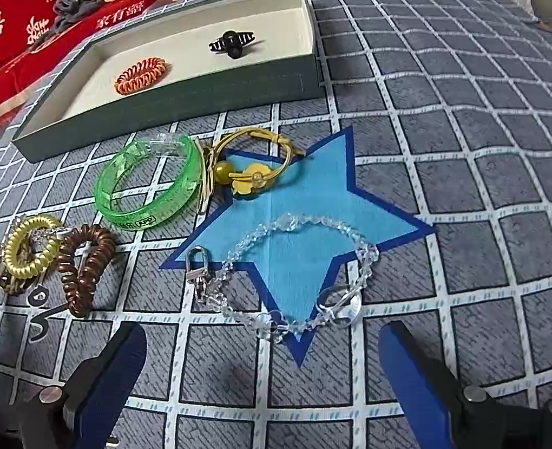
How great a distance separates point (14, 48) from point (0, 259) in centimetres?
202.3

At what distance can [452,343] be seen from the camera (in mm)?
119

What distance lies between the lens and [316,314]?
13.8 centimetres

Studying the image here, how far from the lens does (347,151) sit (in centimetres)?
18.8

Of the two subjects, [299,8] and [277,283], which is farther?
[299,8]

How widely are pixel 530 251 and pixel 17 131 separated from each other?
416 mm

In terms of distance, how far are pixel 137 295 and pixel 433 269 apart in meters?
0.146

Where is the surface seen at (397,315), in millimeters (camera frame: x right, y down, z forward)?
(52, 38, 132)

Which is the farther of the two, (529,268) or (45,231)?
(45,231)

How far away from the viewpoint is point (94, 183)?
22.1 centimetres

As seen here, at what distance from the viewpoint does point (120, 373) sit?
0.086 meters

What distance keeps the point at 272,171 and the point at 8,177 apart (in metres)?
0.299

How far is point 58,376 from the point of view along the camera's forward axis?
0.458 ft

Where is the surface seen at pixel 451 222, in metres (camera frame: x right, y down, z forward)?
(0.088, -0.002, 0.150)

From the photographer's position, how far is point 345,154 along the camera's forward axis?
0.187 meters

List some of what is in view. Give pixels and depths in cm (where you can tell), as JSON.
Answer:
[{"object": "grey checked cloth", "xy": [459, 127], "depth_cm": 18.4}, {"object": "clear bead chain", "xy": [296, 278]}, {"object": "yellow coil tie", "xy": [31, 246]}, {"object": "orange coil tie", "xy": [142, 75]}, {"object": "green-walled tray", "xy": [183, 94], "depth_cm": 21.8}, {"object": "yellow cord bracelet", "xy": [253, 170]}]

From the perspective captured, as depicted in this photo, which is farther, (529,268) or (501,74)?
(501,74)

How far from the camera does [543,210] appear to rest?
14.0 cm
